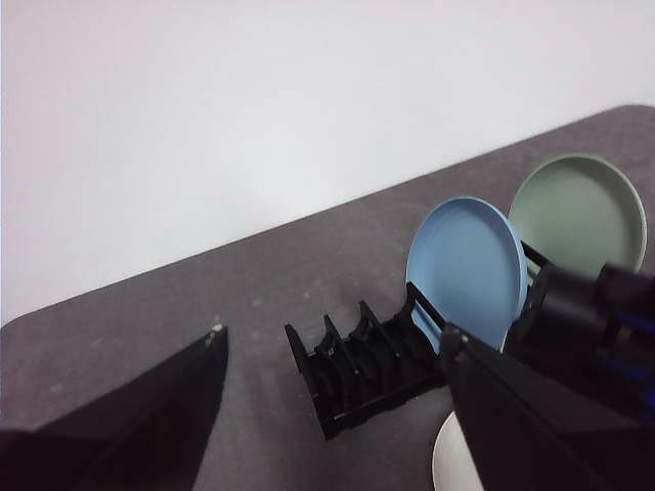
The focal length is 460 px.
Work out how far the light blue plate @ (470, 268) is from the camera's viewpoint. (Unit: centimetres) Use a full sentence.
The camera is separated from the light blue plate @ (470, 268) by 56.6 centimetres.
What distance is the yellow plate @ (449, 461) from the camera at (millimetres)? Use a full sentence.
Seen from the camera, the yellow plate @ (449, 461) lies at a depth of 479 millimetres.
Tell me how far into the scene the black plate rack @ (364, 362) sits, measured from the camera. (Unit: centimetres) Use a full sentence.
Along the camera's viewing axis, the black plate rack @ (364, 362) is 58.2 centimetres out.
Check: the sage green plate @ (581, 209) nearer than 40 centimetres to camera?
Nope.
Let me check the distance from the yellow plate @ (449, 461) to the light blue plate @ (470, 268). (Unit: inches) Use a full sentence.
A straight line from the yellow plate @ (449, 461) to the light blue plate @ (470, 268) would be 8.6 inches long.
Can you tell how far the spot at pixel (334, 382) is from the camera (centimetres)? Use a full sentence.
The distance between the lens and the spot at pixel (334, 382) is 56.2 centimetres.
